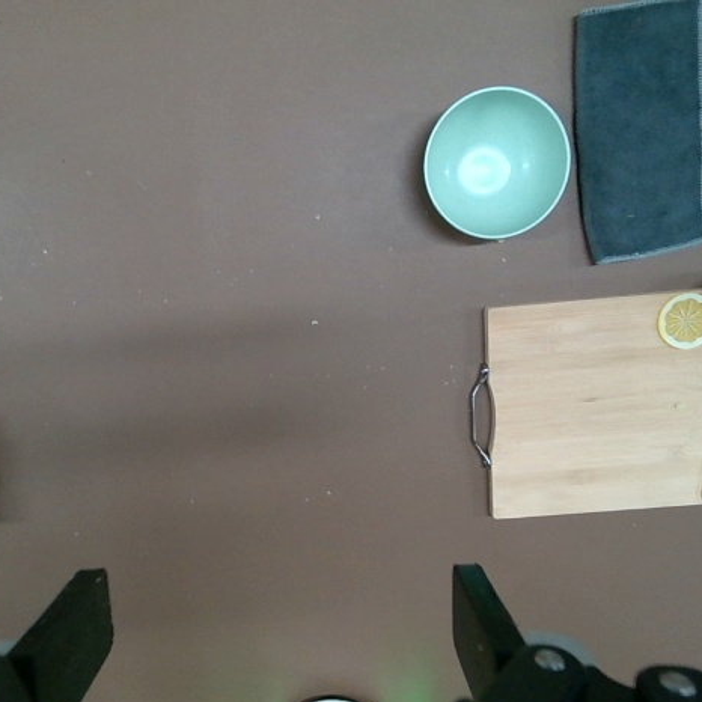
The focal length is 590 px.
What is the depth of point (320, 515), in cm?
66.2
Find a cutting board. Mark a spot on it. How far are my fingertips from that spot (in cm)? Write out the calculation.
Where the fingertips would meet: pixel (282, 576), depth ≈ 16.4 cm
Cutting board: pixel (604, 410), depth ≈ 61.8 cm
Ahead = object depth - fingertip depth = 61.8 - 16.4 = 45.4 cm
Right of the fingertips ≈ 31.3 cm
Down from the fingertips ≈ -1.0 cm
Straight-line distance = √(ahead² + right² + down²) = √(45.4² + 31.3² + (-1.0)²) = 55.2 cm
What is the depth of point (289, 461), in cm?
65.0
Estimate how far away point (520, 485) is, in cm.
63.8
